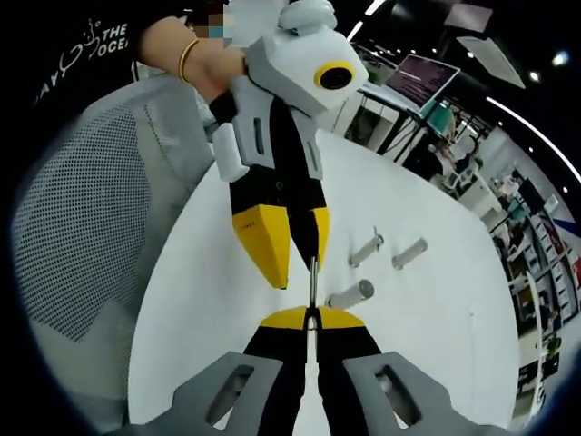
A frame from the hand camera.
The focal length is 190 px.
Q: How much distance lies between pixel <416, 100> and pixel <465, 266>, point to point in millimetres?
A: approximately 528 millimeters
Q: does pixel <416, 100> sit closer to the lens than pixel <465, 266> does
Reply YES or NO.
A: NO
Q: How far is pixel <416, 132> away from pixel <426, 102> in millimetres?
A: approximately 1312 millimeters
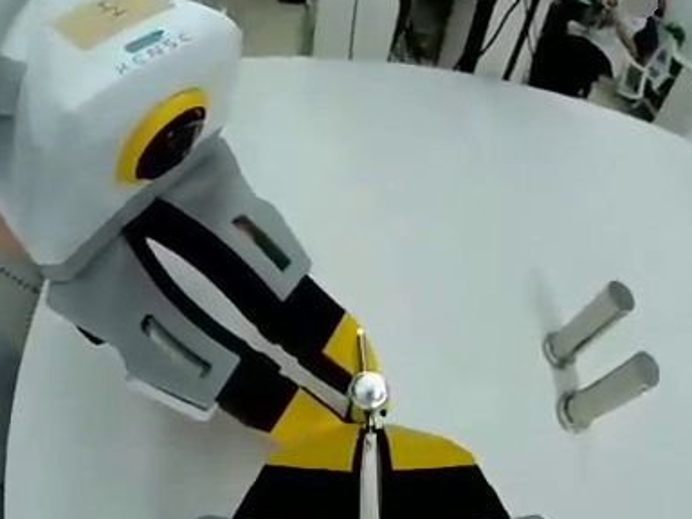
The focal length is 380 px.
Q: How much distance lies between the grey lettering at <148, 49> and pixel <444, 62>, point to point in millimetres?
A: approximately 2275 millimeters
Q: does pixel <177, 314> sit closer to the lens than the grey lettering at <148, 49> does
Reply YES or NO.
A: NO
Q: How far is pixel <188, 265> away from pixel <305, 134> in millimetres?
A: approximately 154 millimeters
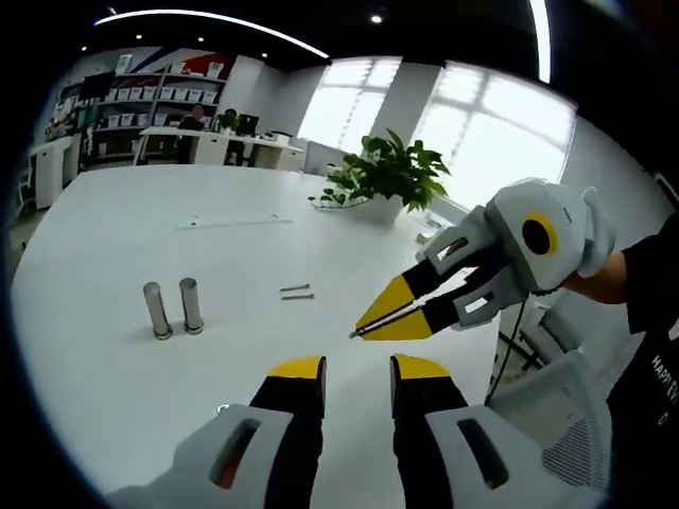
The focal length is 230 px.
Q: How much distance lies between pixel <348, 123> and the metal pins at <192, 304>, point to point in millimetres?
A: approximately 3788 millimeters
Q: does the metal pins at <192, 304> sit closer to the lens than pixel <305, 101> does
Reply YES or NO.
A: YES
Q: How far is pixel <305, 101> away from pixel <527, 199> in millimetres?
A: approximately 5084 millimeters
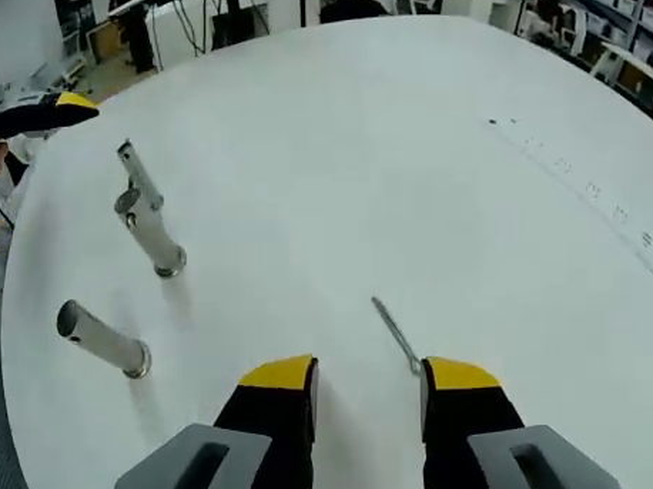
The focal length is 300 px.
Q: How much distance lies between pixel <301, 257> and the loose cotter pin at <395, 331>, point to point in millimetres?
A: approximately 75 millimeters
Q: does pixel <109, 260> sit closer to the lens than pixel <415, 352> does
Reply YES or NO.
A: NO
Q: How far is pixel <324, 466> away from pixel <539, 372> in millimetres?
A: approximately 131 millimeters
